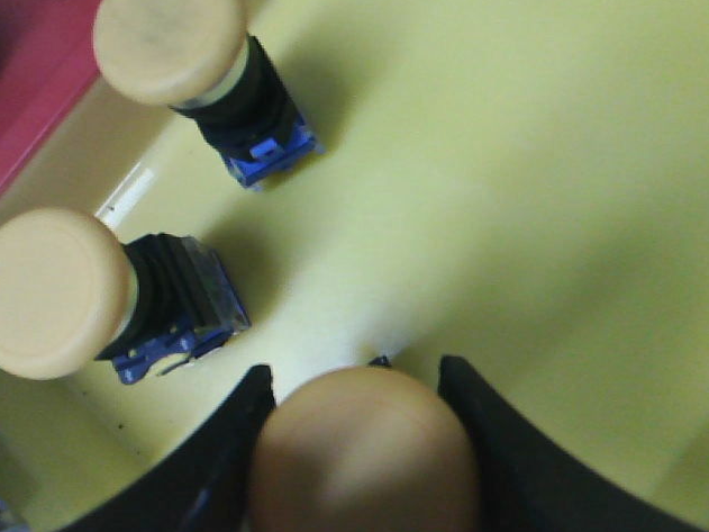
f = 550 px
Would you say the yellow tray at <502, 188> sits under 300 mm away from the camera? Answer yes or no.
Yes.
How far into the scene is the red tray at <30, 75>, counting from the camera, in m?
0.224 m.
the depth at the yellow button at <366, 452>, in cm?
8.6 cm.
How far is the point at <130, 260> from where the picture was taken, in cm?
13.4 cm.
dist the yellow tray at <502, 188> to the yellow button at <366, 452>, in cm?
12.1 cm.
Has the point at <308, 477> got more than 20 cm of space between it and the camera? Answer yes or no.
No.
